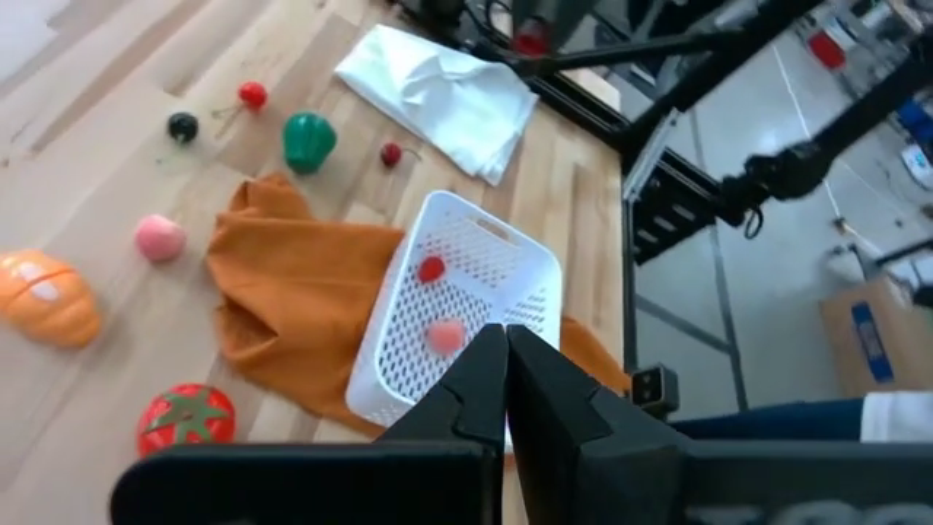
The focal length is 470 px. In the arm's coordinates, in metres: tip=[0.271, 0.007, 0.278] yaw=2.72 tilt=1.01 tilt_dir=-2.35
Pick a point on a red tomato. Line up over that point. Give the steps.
Red tomato: at (190, 416)
Going straight down, the gripper lands at: (275, 493)
Gap right in the picture: about -0.066 m
Gap up in the picture: about 0.033 m
Picture right, in the arm's axes = (cos(yaw), sin(yaw)) = (cos(2.72), sin(2.72)) = (-0.912, 0.409)
Picture up, in the arm's axes = (-sin(yaw), cos(yaw)) = (-0.409, -0.912)
Move = gap right * picture right + gap up * picture up = -0.066 * (-0.912, 0.409) + 0.033 * (-0.409, -0.912) = (0.047, -0.057) m
Goal = tip + move = (0.271, 0.007) + (0.047, -0.057) = (0.318, -0.050) m
Length of the move = sqrt(0.047^2 + (-0.057)^2) = 0.074 m
Lined up before moving (within 0.02 m)? 0.074 >= 0.02, so no
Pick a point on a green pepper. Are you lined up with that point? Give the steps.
Green pepper: at (309, 136)
Going straight down, the gripper lands at: (275, 493)
Gap right in the picture: about -0.040 m, ignoring height (the point only appears right of the landing spot because of the viewpoint)
Gap up in the picture: about 0.293 m
Picture right, in the arm's axes = (cos(yaw), sin(yaw)) = (cos(2.72), sin(2.72)) = (-0.912, 0.409)
Picture up, in the arm's axes = (-sin(yaw), cos(yaw)) = (-0.409, -0.912)
Move = gap right * picture right + gap up * picture up = -0.040 * (-0.912, 0.409) + 0.293 * (-0.409, -0.912) = (-0.083, -0.284) m
Goal = tip + move = (0.271, 0.007) + (-0.083, -0.284) = (0.188, -0.277) m
Length of the move = sqrt((-0.083)^2 + (-0.284)^2) = 0.296 m
Lined up (within 0.02 m)? 0.296 >= 0.02, so no
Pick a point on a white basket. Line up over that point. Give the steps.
White basket: at (500, 283)
Going straight down, the gripper lands at: (275, 493)
Gap right in the picture: about 0.176 m
Gap up in the picture: about 0.207 m
Picture right, in the arm's axes = (cos(yaw), sin(yaw)) = (cos(2.72), sin(2.72)) = (-0.912, 0.409)
Picture up, in the arm's axes = (-sin(yaw), cos(yaw)) = (-0.409, -0.912)
Move = gap right * picture right + gap up * picture up = 0.176 * (-0.912, 0.409) + 0.207 * (-0.409, -0.912) = (-0.245, -0.117) m
Goal = tip + move = (0.271, 0.007) + (-0.245, -0.117) = (0.026, -0.110) m
Length of the move = sqrt((-0.245)^2 + (-0.117)^2) = 0.272 m
Lined up before moving (within 0.02 m)? 0.272 >= 0.02, so no
